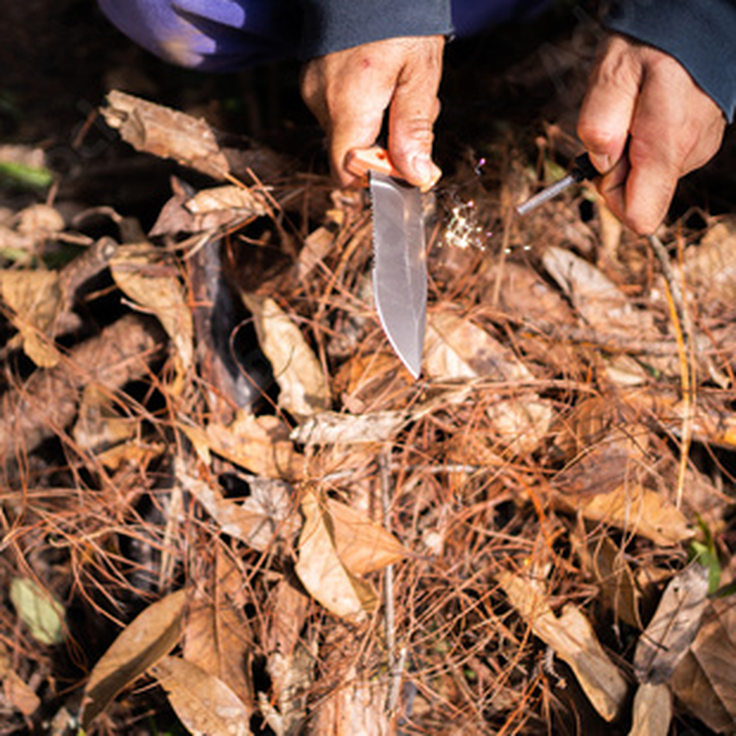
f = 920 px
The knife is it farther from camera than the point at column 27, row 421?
No.
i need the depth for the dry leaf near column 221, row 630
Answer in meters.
Looks like 0.491 m.
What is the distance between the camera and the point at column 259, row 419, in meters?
I'd estimate 0.501 m.
